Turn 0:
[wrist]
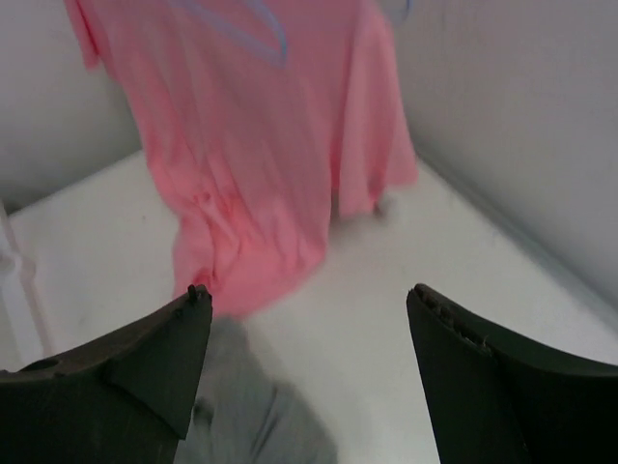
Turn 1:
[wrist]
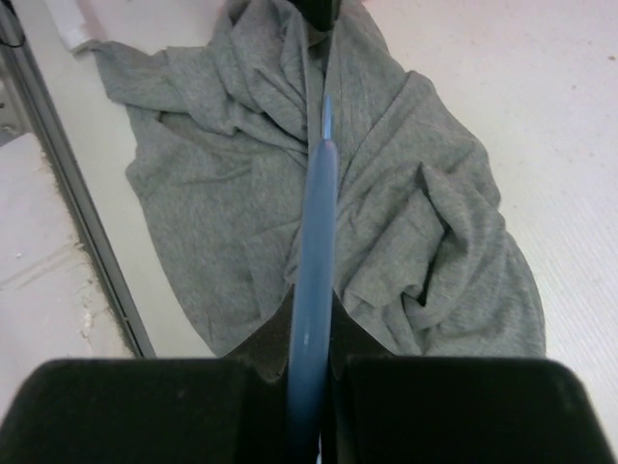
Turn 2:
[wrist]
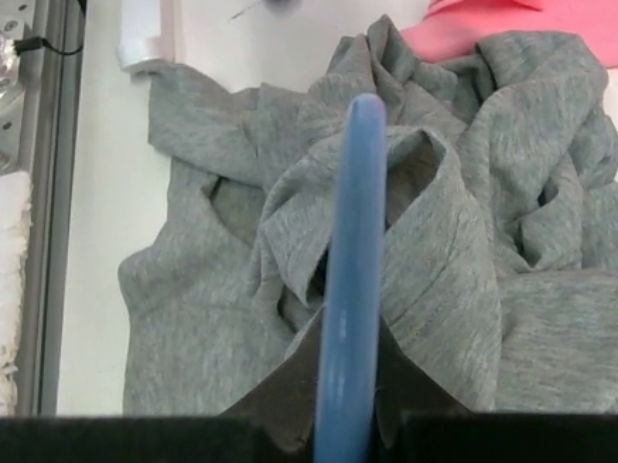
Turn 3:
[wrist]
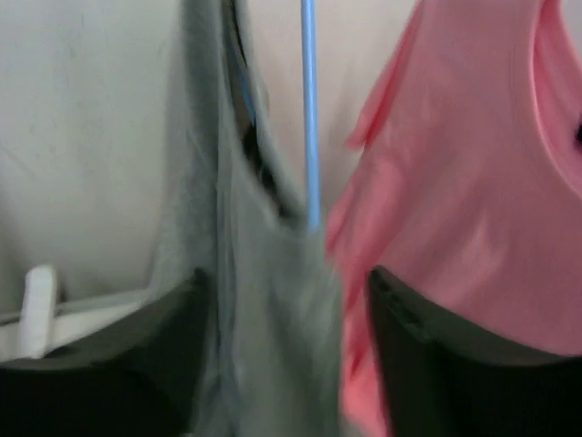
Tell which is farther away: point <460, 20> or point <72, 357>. point <460, 20>
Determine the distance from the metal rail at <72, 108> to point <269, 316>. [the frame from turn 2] 8.5 inches
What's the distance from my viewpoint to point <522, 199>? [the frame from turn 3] 10.1 inches
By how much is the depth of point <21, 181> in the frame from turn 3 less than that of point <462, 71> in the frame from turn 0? 2.9 inches
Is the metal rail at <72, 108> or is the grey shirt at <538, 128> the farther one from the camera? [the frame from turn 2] the metal rail
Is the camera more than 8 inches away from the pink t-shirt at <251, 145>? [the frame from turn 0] yes
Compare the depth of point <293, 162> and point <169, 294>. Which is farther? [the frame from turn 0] point <169, 294>
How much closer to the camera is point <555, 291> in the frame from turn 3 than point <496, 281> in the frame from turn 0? 10.5 inches
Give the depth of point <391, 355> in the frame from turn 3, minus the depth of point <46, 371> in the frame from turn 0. 1.5 inches
